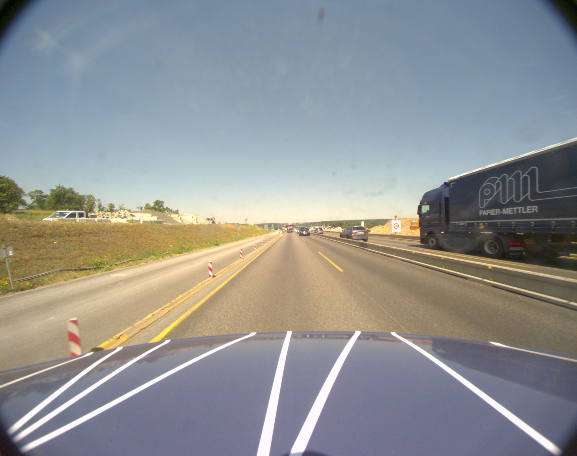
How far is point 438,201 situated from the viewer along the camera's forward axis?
38.9ft

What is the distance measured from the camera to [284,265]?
9.21m

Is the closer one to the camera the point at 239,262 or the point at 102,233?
the point at 239,262

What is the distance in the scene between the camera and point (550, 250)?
23.4ft

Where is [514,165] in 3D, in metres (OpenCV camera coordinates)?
(8.48, -2.45, 7.64)

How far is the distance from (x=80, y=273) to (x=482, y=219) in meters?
18.0

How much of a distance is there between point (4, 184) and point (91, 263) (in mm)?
63686

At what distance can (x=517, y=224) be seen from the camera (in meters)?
7.66

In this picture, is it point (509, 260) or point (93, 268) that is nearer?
point (509, 260)

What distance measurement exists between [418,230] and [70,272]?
34.1m

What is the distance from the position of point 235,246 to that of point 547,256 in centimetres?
1958

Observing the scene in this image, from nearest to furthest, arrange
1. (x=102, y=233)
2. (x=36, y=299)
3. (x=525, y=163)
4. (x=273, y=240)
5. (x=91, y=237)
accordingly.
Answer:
(x=36, y=299)
(x=525, y=163)
(x=91, y=237)
(x=102, y=233)
(x=273, y=240)

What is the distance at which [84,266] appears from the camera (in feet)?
35.1

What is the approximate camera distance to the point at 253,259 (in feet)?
36.3

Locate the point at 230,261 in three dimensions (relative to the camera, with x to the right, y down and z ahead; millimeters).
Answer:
(-3098, 1635, 10544)

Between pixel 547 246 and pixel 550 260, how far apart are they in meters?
1.78

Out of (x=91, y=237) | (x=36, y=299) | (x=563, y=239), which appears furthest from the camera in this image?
(x=91, y=237)

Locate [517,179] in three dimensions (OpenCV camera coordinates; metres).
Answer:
(8.58, -1.92, 7.63)

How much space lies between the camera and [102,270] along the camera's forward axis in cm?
939

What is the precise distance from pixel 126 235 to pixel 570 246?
80.4 feet

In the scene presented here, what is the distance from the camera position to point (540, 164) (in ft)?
22.6

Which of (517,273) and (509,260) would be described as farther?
(509,260)

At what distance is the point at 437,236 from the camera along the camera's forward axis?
1201 centimetres
